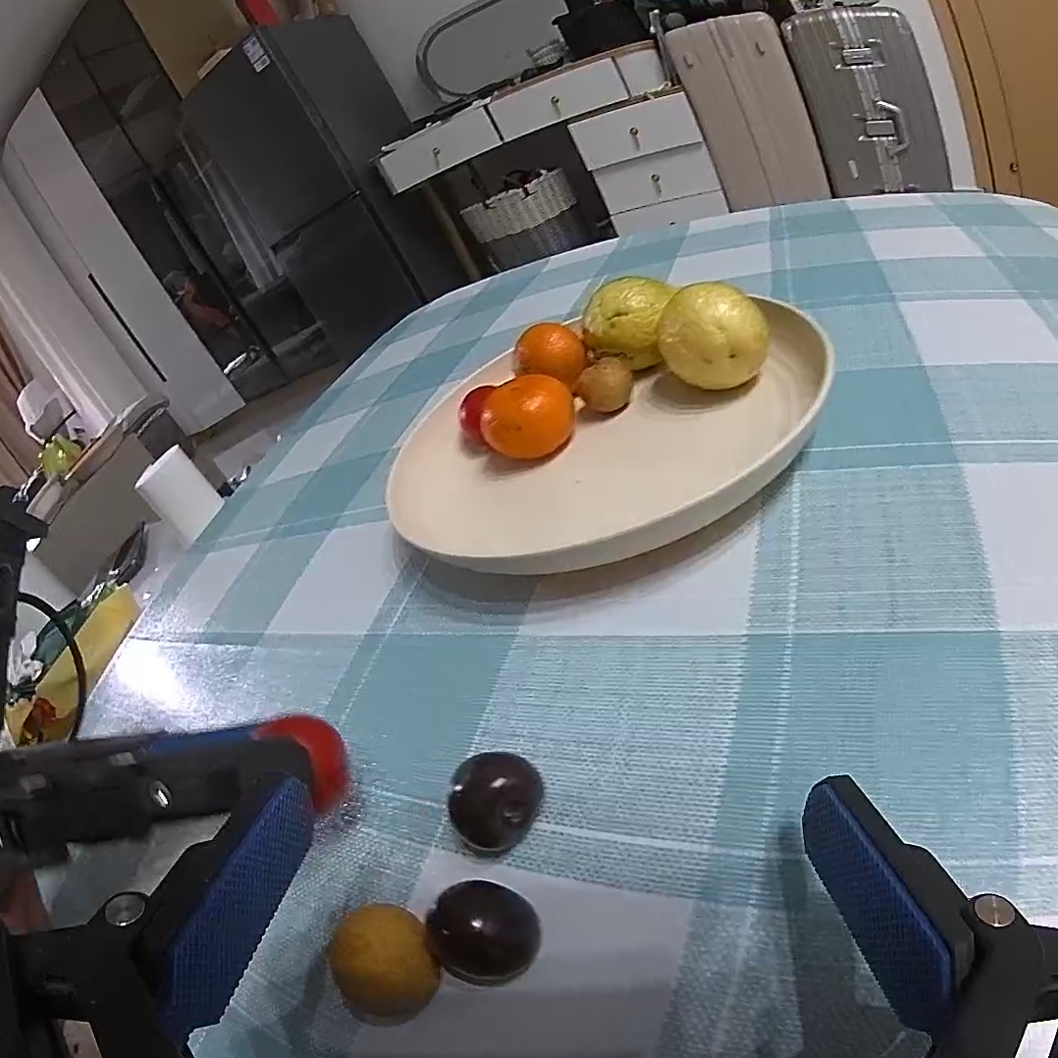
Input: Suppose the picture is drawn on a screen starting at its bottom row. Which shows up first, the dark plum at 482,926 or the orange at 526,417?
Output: the dark plum
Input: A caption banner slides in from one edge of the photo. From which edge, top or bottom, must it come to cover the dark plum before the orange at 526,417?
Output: bottom
